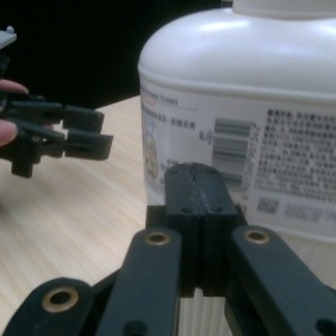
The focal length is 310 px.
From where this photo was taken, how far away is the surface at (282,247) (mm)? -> 68 millimetres
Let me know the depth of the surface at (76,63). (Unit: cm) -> 130 centimetres
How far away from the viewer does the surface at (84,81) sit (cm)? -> 137 centimetres
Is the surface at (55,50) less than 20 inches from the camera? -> no
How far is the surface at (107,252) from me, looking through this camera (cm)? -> 25 centimetres
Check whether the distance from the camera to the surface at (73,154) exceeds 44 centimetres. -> no
